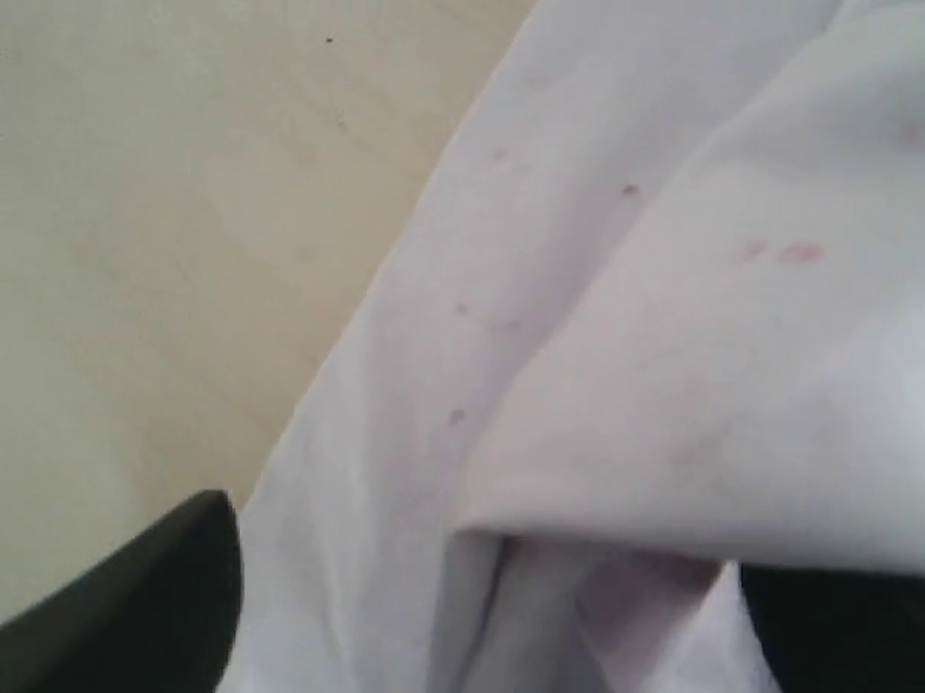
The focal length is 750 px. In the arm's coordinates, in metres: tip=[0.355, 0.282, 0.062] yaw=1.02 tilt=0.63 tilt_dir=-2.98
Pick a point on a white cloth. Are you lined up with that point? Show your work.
White cloth: pixel (542, 367)
Where the gripper would land if lowered vertically: (601, 511)
Error right in the image ~ -0.014 m
Error up in the image ~ 0.034 m
Image right, in the arm's axes = (cos(yaw), sin(yaw)) = (cos(1.02), sin(1.02)) = (0.523, 0.852)
Image up, in the arm's axes = (-sin(yaw), cos(yaw)) = (-0.852, 0.523)
Move = error right * image right + error up * image up = -0.014 * (0.523, 0.852) + 0.034 * (-0.852, 0.523) = (-0.036, 0.006) m
Target = tip + move = (0.355, 0.282) + (-0.036, 0.006) = (0.319, 0.288) m
Length of the move = sqrt((-0.036)**2 + 0.006**2) = 0.036 m
Lined up (within 0.02 m)? 0.036 >= 0.02, so no
